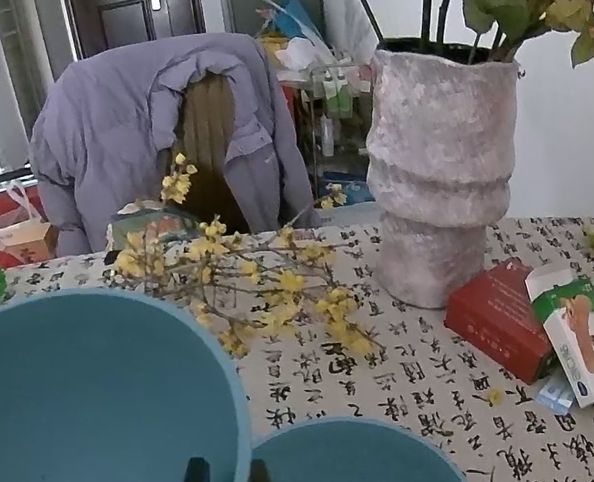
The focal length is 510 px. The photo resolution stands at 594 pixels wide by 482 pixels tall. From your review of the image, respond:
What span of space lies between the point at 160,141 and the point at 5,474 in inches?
40.51

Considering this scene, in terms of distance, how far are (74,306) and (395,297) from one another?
1.334 feet

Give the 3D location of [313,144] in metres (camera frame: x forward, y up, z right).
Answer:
(2.228, 0.426, 0.077)

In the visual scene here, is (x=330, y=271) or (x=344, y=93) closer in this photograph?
(x=330, y=271)

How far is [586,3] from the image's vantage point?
0.308 meters

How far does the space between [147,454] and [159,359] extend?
0.042m

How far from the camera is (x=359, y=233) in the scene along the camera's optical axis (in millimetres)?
658

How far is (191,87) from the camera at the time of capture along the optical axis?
1.111 metres

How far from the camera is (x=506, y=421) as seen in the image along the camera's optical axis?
0.389 m

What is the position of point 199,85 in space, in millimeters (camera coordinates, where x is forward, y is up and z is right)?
(1108, 356, -206)

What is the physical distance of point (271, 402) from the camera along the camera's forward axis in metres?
0.418

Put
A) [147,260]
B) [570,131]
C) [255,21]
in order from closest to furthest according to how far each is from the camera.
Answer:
[147,260]
[570,131]
[255,21]

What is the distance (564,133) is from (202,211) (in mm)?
804

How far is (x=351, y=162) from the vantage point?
224.5 cm

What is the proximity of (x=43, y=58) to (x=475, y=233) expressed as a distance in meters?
4.392

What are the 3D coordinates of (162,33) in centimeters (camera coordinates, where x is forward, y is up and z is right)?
(459.9, 207.3, -120.7)

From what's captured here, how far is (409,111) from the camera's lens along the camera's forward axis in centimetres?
42.7

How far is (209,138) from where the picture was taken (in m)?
1.136

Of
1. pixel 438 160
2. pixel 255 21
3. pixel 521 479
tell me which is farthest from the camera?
pixel 255 21

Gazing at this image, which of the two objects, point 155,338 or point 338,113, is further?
point 338,113

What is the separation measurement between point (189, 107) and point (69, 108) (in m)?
0.279

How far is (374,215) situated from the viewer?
1738 mm

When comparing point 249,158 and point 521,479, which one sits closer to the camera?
point 521,479
